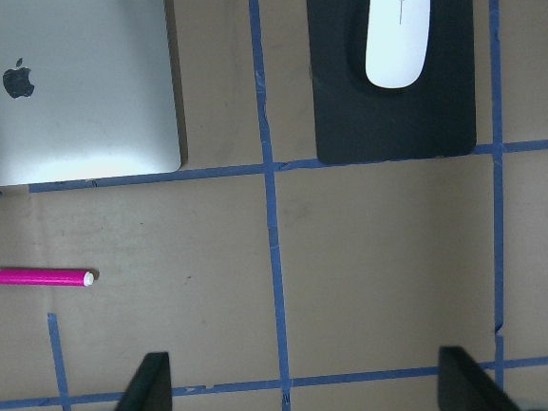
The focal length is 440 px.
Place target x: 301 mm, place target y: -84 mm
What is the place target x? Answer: The place target x is 301 mm.
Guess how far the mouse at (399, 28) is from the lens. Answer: approximately 42.2 cm
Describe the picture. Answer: A gripper's two black fingertips hover over a tan surface marked with a blue tape grid, with a silver Apple laptop, a white mouse on a black pad, and a pink pen-like stick.
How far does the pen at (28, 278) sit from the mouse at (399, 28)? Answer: approximately 45.1 cm
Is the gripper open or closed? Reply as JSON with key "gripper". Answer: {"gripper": "open"}
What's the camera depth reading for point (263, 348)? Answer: approximately 48.7 cm
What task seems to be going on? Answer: Arranging items on a desk
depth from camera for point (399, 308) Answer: approximately 48.4 cm
